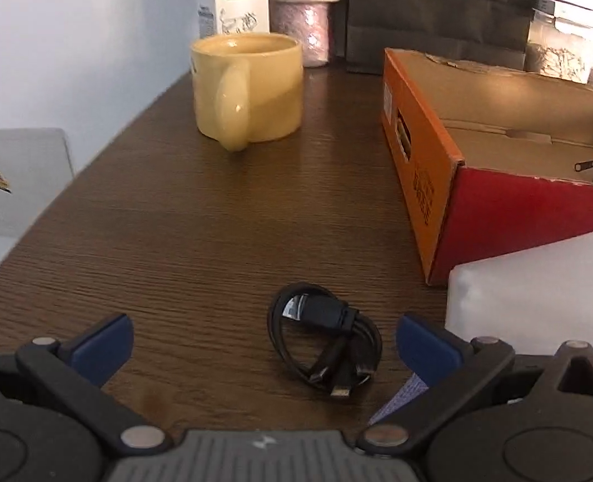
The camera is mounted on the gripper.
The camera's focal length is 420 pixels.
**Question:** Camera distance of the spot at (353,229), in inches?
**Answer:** around 9.7 in

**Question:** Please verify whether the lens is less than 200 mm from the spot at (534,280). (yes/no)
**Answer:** yes

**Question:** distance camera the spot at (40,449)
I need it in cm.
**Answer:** around 4.9 cm

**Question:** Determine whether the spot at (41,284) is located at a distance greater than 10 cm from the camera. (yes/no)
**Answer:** yes

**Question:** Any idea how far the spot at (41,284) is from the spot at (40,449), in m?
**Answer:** around 0.180 m

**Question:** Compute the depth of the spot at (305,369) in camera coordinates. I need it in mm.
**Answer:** around 162 mm

